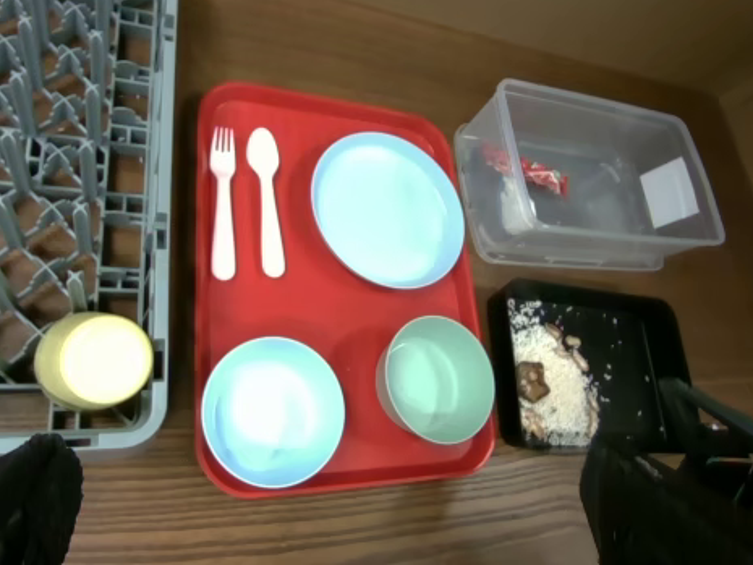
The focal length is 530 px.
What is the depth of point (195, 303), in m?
0.468
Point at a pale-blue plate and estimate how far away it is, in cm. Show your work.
Pixel: (386, 201)
Endpoints: (327, 150), (448, 271)
Size in pixels = √((448 − 327)² + (271 − 150)²) = 171 px
Actual size ≈ 18.4 cm
Depth = focal length × actual size / size in pixels = 530 × 18.4 / 171 = 57.0 cm
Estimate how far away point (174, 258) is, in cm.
47.8
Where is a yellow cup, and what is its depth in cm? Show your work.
Pixel: (94, 353)
Endpoints: (34, 361), (153, 361)
Size in pixels = 153 − 34 = 119 px
Actual size ≈ 7.3 cm
Depth = focal length × actual size / size in pixels = 530 × 7.3 / 119 = 32.5 cm
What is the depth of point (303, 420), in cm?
46.4
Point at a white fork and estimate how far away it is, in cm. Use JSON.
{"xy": [224, 151], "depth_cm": 52.3}
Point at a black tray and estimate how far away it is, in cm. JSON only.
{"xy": [624, 324], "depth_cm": 66.0}
